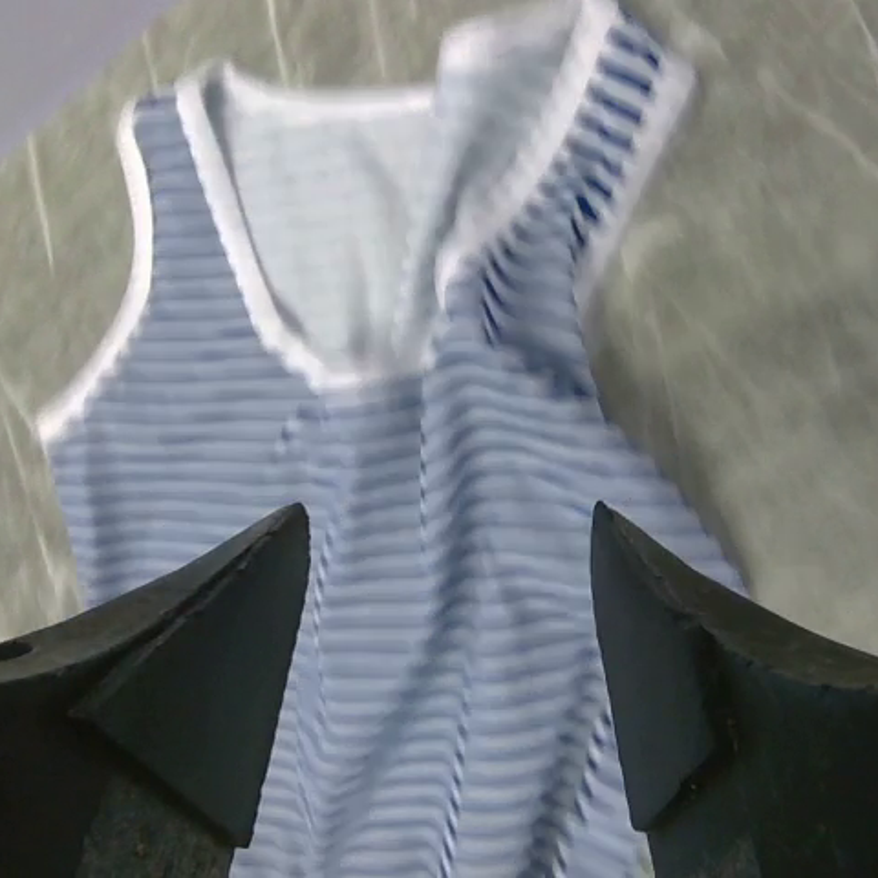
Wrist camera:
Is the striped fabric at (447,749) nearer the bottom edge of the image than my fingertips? yes
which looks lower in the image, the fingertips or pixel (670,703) pixel (670,703)
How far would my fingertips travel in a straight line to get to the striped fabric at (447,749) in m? 0.190
